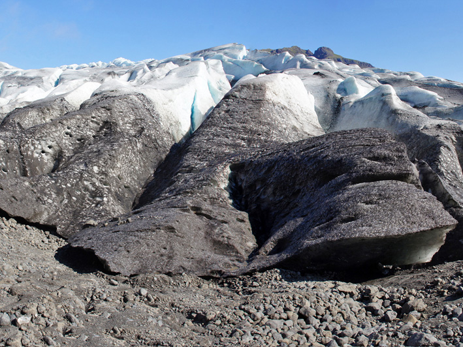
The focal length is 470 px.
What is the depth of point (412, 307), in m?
4.125
